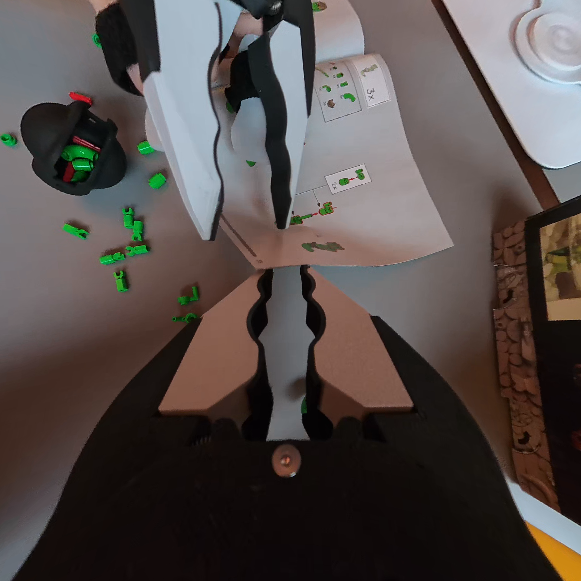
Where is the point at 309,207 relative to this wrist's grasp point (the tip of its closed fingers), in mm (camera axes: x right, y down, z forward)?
(17, -53, 40)

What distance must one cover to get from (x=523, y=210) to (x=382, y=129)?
0.461ft

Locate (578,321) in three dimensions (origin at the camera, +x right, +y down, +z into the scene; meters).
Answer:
(0.168, 0.018, 0.142)

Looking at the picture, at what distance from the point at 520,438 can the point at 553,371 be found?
0.185ft

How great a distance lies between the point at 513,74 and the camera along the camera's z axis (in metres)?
0.228

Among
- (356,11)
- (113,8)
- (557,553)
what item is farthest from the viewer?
(356,11)

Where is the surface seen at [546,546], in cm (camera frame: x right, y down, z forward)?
(14.6, 14.6, 14.0)

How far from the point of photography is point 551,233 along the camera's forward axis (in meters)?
0.161

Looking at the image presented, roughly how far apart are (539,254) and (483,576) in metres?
0.203

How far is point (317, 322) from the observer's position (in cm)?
10.1

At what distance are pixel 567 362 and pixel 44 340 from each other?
327mm

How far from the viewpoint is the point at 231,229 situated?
17.6 cm

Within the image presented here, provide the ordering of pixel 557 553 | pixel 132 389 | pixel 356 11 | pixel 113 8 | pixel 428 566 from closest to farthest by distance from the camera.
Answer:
1. pixel 428 566
2. pixel 132 389
3. pixel 113 8
4. pixel 557 553
5. pixel 356 11

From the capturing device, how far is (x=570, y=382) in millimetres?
143

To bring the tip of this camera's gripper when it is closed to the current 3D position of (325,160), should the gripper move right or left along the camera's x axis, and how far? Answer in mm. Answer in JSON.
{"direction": "right", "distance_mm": 30}

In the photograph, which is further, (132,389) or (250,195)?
(250,195)

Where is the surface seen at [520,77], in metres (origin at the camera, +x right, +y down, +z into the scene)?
(0.215, -0.199, 0.228)

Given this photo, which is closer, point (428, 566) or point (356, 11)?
point (428, 566)

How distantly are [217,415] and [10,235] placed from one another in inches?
8.46

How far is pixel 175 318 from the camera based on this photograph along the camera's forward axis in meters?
0.164

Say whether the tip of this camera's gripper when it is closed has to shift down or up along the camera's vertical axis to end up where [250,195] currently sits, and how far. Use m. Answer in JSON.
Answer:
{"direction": "up", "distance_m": 0.061}

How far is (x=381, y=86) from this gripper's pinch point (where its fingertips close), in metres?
0.183

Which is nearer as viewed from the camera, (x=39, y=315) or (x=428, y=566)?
(x=428, y=566)

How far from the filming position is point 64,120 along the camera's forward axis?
13.9cm

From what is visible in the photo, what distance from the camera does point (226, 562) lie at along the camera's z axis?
38mm

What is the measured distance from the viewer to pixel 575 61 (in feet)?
0.742

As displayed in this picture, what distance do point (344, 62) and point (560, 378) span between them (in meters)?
0.280
